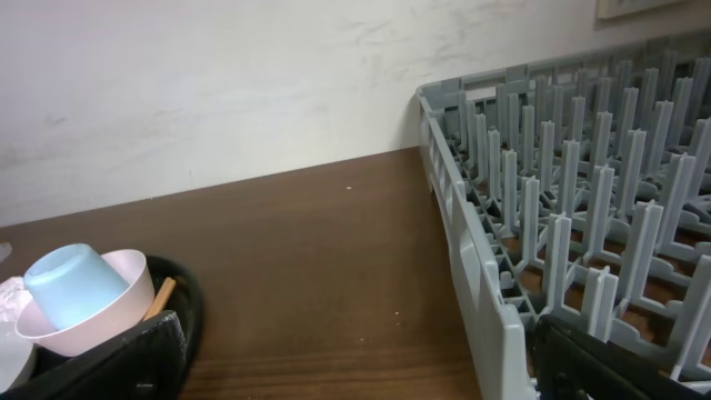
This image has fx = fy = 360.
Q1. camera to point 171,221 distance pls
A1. 570 mm

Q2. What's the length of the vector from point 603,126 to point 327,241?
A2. 327 mm

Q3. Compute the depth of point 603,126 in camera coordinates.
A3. 379 mm

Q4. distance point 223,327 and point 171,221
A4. 293 mm

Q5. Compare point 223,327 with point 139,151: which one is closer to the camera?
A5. Point 223,327

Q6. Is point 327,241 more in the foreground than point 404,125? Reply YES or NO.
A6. YES

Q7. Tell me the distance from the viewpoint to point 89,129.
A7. 612 mm

